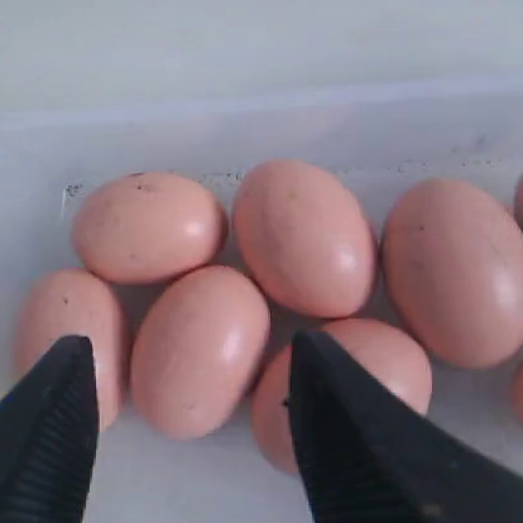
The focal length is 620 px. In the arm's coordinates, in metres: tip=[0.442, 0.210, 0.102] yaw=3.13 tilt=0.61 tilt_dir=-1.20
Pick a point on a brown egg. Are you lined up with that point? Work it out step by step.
Brown egg: at (204, 334)
Going straight down, the gripper lands at: (246, 364)
Error right in the image: about -0.013 m
Error up in the image: about 0.009 m
Image right, in the arm's axes = (cos(yaw), sin(yaw)) = (cos(3.13), sin(3.13)) = (-1.000, 0.012)
Image up, in the arm's axes = (-sin(yaw), cos(yaw)) = (-0.012, -1.000)
Move = error right * image right + error up * image up = -0.013 * (-1.000, 0.012) + 0.009 * (-0.012, -1.000) = (0.013, -0.009) m
Target = tip + move = (0.442, 0.210) + (0.013, -0.009) = (0.455, 0.201) m
Length of the move = sqrt(0.013^2 + (-0.009)^2) = 0.016 m
Lined up (within 0.02 m)? 0.016 < 0.02, so yes
